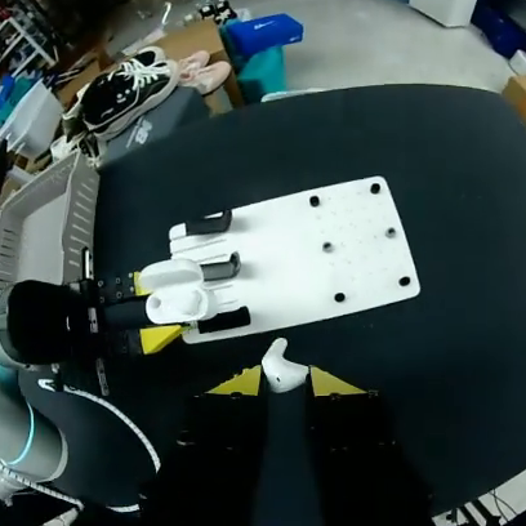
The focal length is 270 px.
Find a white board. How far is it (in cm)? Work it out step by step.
Position in the image: (290, 280)
Endpoints: (277, 198), (304, 323)
Size in the image = √((304 − 277)² + (323 − 198)²) = 128 px
Real size ≈ 15.8 cm
Distance = focal length × real size ÷ size in the image = 270 × 15.8 ÷ 128 = 33.3 cm
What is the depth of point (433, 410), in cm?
27.5
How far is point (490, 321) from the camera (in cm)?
28.5
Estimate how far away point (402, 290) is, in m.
0.30
